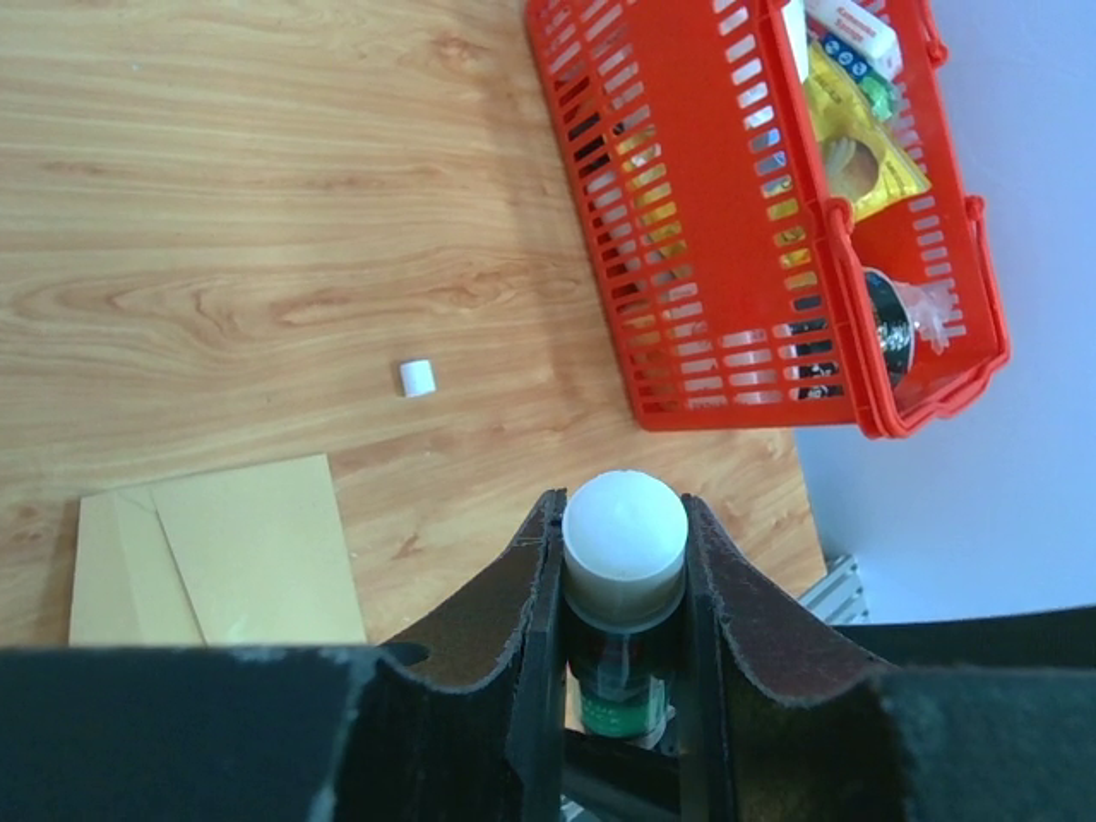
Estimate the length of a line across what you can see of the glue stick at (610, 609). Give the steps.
Physical span ≈ 1.5 cm
Edges: (571, 609), (677, 609)
Apparent span = 677 - 571 = 106 px
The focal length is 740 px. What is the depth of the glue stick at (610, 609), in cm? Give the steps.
Depth = focal length · physical span / apparent span = 740 · 1.5 / 106 = 10.5 cm
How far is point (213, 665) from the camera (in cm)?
3.3
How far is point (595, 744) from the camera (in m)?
0.14
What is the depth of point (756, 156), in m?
0.50
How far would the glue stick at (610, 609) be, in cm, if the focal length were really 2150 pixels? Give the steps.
Depth = focal length · physical span / apparent span = 2150 · 1.5 / 106 = 30.4 cm
